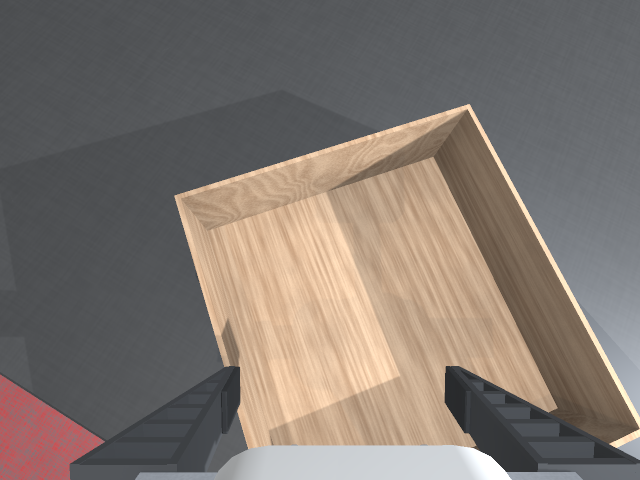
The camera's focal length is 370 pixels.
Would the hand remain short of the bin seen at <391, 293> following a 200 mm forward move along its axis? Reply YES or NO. NO
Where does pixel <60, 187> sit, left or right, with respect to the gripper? left
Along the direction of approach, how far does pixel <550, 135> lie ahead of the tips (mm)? 148 mm
